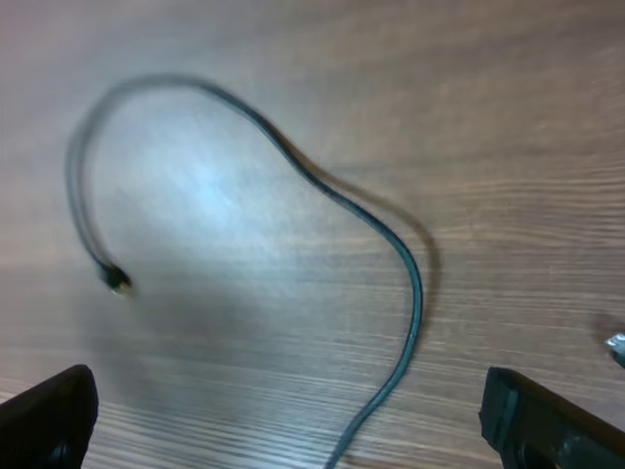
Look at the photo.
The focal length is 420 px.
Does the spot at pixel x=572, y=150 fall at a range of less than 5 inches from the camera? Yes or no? no
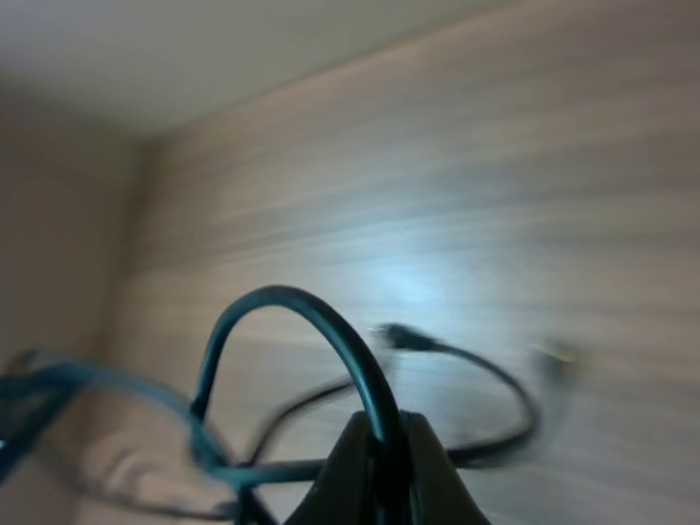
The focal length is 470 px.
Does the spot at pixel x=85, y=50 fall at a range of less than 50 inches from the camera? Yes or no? yes
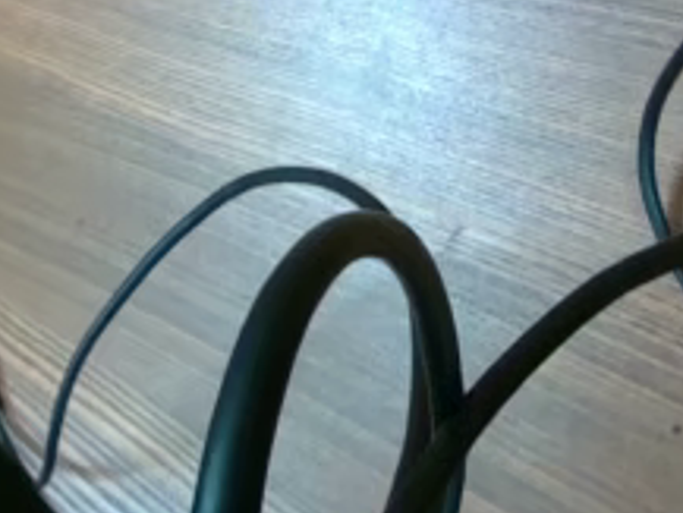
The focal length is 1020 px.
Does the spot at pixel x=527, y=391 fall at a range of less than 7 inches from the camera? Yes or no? no
